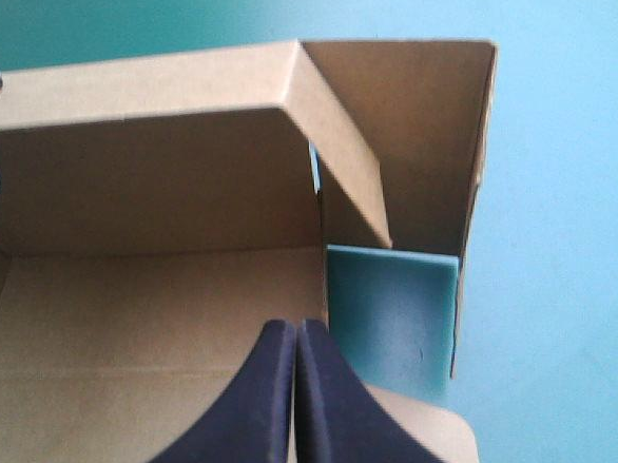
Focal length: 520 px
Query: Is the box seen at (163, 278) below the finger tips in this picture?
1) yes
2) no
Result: 2) no
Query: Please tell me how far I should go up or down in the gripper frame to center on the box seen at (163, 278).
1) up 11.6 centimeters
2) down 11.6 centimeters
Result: 2) down 11.6 centimeters
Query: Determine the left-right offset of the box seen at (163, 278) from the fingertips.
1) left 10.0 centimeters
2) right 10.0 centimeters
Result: 1) left 10.0 centimeters
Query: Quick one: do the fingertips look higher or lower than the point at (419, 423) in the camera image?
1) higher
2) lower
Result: 1) higher
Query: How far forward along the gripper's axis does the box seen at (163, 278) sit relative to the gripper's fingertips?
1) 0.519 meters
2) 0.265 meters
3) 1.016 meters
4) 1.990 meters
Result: 2) 0.265 meters
